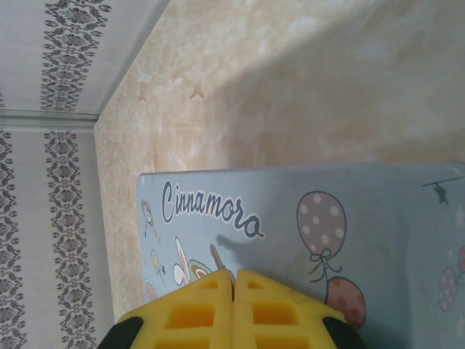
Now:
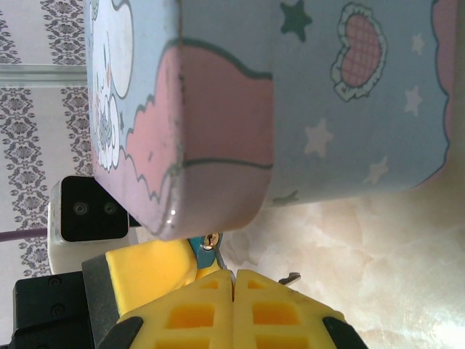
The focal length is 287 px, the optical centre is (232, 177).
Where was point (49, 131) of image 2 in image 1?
[27, 179]
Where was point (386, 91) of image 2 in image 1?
out of view
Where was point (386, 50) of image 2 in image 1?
out of view
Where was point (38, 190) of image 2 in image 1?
[8, 244]
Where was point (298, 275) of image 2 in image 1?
out of view
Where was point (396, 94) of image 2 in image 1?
out of view
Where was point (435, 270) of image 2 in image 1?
out of view
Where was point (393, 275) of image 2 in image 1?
out of view
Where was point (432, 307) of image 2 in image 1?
out of view
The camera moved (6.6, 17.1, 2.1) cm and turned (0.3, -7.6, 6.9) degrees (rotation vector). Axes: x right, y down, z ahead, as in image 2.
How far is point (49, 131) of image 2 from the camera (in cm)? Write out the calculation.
Same point in image 1: (27, 179)
Lens distortion: small
Corrected for the turn = (27, 179) rotated by (-0.3, 7.6, -6.9) degrees = (81, 201)
Shift in y = 201 - 131 = 70 px
Pixels from centre = 201 - 177 = 24 px
Depth = (focal length * move down - pixels from centre * move ahead) / shift = (287 * 17.1 - 24 * 2.1) / 70 = (4907.7 - 50.4) / 70 = 4857.3 / 70 = 69.4 cm
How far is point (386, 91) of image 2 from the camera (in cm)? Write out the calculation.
Same point in image 1: out of view, so can't triangulate
Depth by eye: about 6.4 cm
